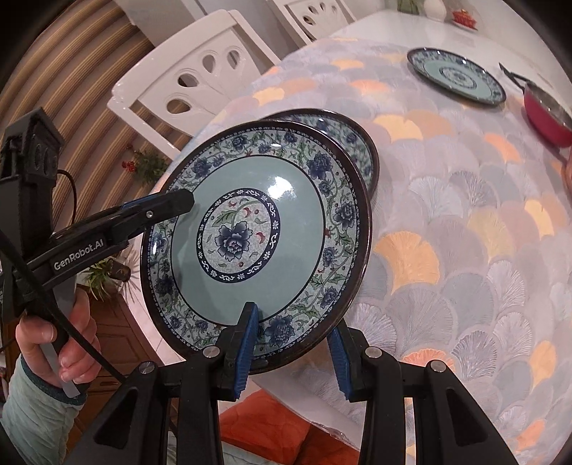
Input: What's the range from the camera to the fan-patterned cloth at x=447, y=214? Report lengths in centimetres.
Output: 13.8cm
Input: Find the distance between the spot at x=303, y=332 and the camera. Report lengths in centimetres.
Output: 9.5cm
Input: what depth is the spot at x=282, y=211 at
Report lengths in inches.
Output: 4.9in
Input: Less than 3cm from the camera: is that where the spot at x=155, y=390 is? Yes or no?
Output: no
